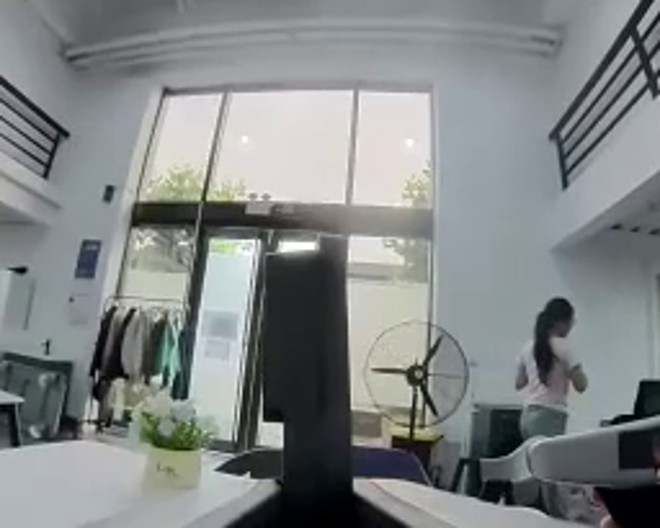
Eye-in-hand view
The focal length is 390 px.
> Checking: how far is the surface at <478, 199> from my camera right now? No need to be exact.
About 387 cm
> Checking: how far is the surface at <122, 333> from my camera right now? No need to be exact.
About 344 cm
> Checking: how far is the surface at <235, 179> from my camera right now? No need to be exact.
About 441 cm
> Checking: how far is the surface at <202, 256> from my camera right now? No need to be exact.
About 415 cm
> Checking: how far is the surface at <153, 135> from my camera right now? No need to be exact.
About 462 cm
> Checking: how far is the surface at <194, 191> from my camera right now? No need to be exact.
About 438 cm
